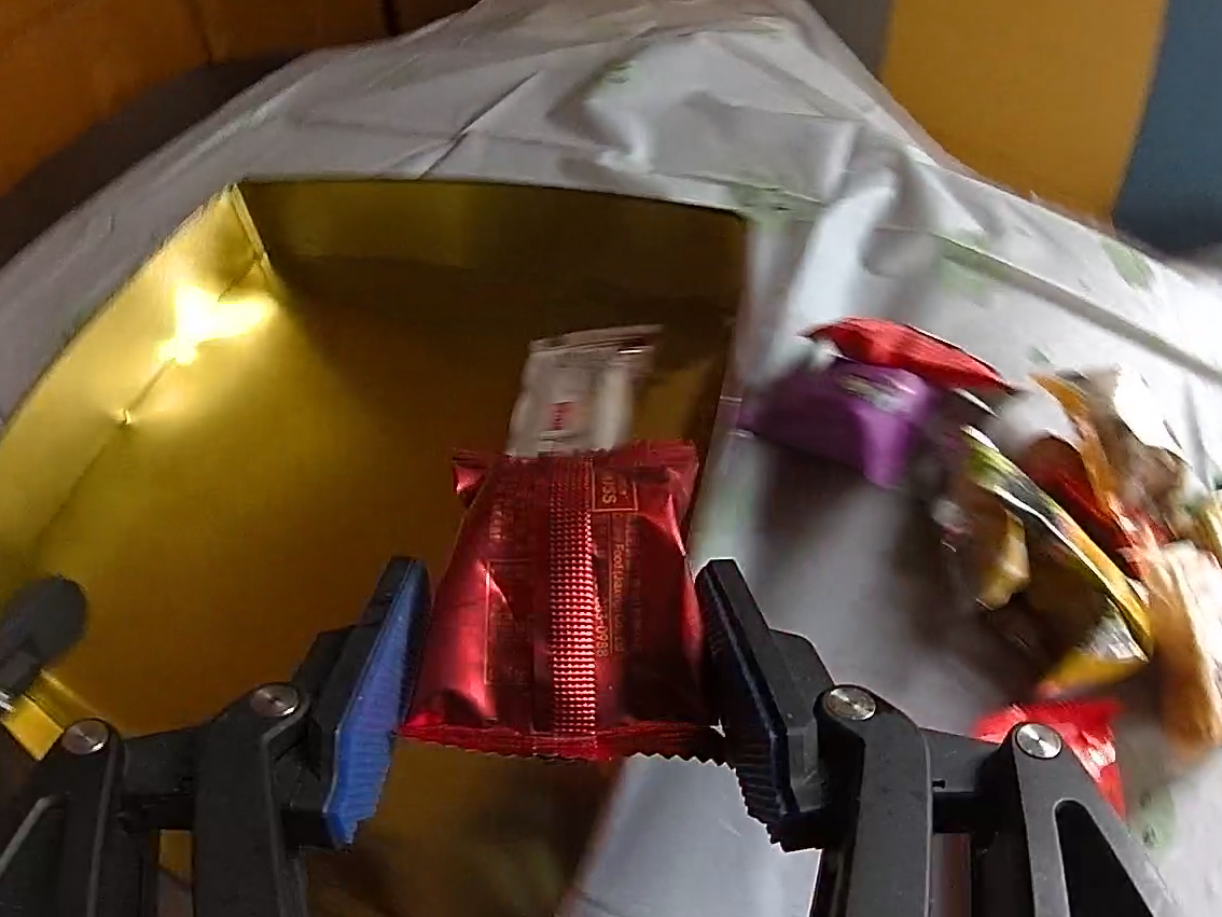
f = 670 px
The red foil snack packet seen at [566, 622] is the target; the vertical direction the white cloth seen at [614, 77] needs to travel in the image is down.
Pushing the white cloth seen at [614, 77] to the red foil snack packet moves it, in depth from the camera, closer
